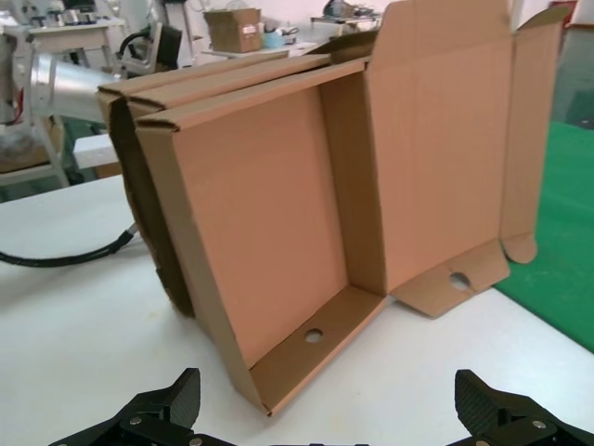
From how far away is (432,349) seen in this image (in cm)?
34.9

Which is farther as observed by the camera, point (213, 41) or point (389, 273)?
point (213, 41)

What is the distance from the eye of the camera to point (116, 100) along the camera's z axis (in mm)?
272

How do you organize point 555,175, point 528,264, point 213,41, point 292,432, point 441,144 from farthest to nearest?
point 213,41 → point 555,175 → point 528,264 → point 441,144 → point 292,432

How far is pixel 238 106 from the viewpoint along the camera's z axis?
224mm

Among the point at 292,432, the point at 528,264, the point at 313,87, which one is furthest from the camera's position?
the point at 528,264

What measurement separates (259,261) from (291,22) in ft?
15.298

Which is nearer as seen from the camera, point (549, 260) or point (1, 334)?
point (1, 334)

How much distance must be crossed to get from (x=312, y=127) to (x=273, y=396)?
0.235 metres

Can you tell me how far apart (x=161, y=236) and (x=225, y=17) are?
279.9 cm

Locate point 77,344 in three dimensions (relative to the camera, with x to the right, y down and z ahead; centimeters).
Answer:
(-23.3, 12.5, 37.9)

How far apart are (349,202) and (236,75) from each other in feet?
0.525

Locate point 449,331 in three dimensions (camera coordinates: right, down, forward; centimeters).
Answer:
(15.3, 10.8, 36.7)

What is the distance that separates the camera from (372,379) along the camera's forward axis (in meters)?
0.327

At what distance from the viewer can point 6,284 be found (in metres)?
0.466

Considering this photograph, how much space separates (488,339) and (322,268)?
0.178 m

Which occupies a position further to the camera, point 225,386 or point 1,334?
point 1,334

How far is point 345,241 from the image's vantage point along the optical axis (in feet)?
1.298

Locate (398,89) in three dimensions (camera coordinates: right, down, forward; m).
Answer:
(0.086, -0.118, 0.314)

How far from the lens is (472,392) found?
12.7 cm

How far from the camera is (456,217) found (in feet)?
1.349

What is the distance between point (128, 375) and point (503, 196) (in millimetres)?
453

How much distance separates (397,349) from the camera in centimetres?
35.2
